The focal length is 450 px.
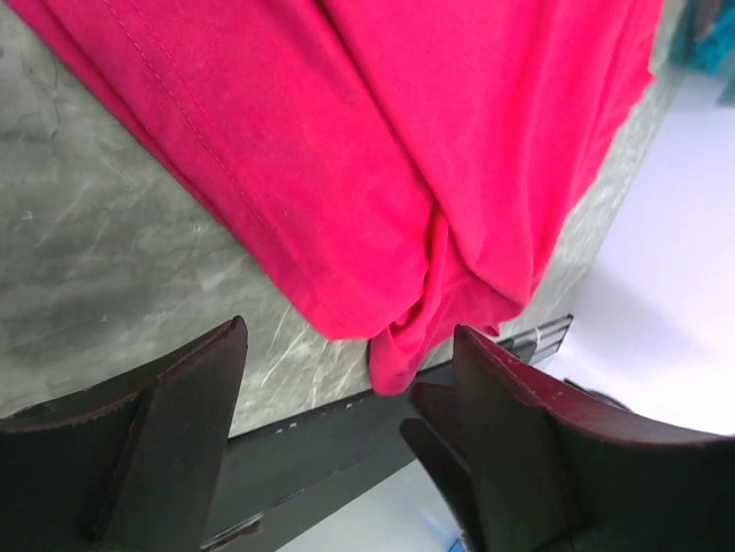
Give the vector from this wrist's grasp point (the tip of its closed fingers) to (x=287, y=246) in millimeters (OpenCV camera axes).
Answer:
(-29, -32, 50)

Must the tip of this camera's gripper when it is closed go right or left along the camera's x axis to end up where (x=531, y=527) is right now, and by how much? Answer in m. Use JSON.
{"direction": "right", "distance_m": 0.035}

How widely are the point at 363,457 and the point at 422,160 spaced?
0.25 meters

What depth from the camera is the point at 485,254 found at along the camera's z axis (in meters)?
0.34

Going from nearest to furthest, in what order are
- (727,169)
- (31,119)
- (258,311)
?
1. (31,119)
2. (258,311)
3. (727,169)

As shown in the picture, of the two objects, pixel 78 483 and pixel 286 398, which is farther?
pixel 286 398

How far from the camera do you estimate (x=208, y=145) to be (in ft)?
0.50

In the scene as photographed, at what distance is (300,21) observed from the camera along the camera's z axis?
6.15 inches

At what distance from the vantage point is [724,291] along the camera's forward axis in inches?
25.50

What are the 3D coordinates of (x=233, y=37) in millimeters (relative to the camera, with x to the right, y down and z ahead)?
(-42, -77, 142)

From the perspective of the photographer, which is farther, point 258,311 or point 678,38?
point 678,38

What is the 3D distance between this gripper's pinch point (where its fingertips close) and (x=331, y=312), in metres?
0.09

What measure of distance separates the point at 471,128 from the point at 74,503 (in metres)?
0.26

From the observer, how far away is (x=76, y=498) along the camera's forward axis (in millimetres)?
64

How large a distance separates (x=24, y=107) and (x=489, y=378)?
136 millimetres

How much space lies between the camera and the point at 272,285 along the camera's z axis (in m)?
0.21

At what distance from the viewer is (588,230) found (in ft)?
1.97

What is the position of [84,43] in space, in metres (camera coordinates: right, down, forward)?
(-0.073, -0.061, 0.115)

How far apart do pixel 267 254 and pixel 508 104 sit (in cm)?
18.9

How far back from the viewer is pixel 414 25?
7.76 inches

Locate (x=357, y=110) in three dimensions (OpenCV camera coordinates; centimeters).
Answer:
(-0.4, -7.3, 19.4)

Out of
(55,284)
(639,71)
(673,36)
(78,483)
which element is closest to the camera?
(78,483)

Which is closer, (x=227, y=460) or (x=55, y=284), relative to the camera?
(x=55, y=284)

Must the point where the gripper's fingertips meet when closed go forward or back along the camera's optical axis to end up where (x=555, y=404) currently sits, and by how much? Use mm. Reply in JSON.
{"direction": "back", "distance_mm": 68}

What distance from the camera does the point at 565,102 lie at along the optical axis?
0.33 meters

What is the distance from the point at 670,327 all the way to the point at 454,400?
1.947 ft

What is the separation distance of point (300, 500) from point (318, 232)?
21.0cm
